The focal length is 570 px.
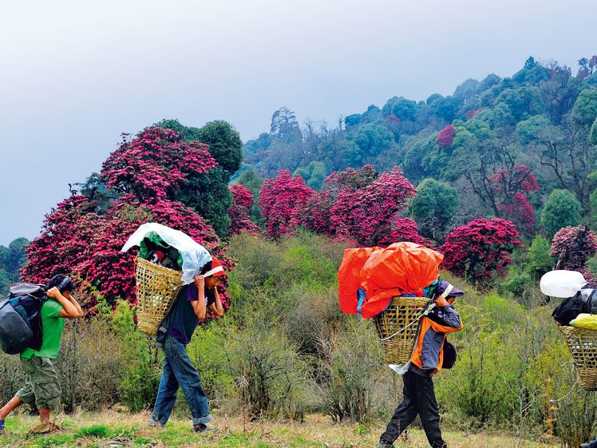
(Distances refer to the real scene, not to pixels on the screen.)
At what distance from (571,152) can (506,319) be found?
76.5 feet

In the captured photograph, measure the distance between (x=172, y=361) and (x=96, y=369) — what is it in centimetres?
438

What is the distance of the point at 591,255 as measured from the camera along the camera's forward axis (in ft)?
70.6

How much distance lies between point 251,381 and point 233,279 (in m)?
7.91

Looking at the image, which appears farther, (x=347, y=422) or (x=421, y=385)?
(x=347, y=422)

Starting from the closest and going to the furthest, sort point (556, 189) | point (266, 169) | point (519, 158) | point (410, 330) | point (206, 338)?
point (410, 330) < point (206, 338) < point (556, 189) < point (519, 158) < point (266, 169)

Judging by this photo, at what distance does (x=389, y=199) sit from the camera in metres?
21.2

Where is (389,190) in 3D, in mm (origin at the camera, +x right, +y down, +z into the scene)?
(3443, -1260, 21205)

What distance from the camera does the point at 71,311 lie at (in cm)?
579

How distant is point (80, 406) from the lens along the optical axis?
8585mm

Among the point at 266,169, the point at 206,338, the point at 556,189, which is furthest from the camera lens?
the point at 266,169

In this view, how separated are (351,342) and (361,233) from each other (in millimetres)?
11258

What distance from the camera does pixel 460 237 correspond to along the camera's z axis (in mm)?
21411

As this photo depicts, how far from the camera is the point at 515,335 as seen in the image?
10.3 metres

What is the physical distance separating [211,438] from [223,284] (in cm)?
912

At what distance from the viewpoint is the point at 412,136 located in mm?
54125

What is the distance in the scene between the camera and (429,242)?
22879 mm

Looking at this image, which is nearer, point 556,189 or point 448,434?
point 448,434

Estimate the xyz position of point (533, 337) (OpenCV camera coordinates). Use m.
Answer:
(3.25, 1.57, 7.59)

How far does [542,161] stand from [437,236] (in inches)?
435

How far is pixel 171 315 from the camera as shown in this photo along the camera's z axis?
5840 mm

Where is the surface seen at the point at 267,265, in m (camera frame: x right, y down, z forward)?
(-0.91, 1.25, 17.15)

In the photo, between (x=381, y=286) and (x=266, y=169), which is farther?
(x=266, y=169)
